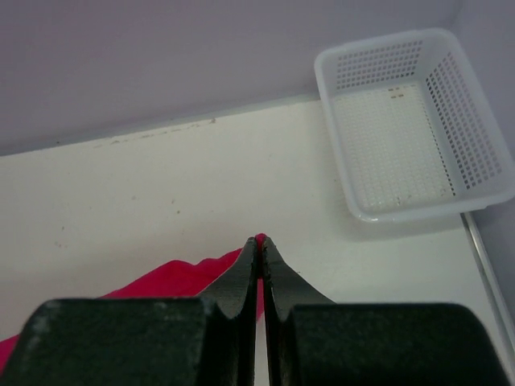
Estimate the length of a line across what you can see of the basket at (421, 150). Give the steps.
Physical size ≈ 26.6 cm
Opposite edges: (333, 146), (489, 107)
Apparent size = √((489 − 333)² + (146 − 107)²) = 161 px
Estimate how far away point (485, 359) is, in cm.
3.0
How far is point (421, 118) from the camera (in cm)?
64.1
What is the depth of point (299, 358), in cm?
3.5
